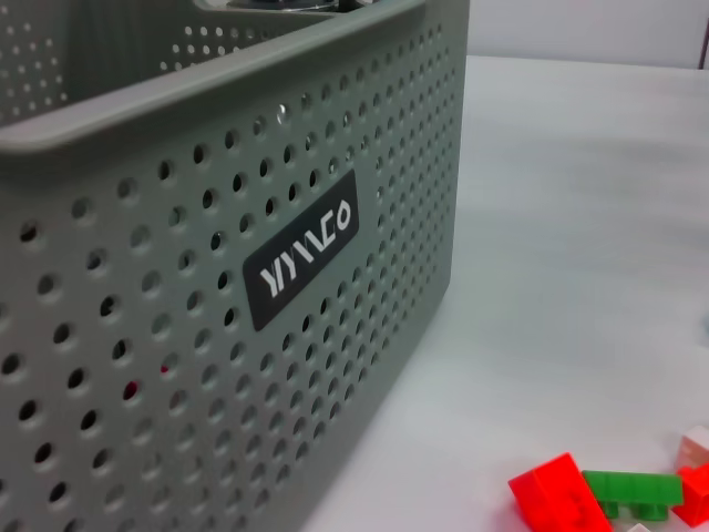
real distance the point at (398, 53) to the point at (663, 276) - 22 cm.
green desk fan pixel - Can't see any green desk fan.
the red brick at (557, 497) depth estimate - 21 cm.
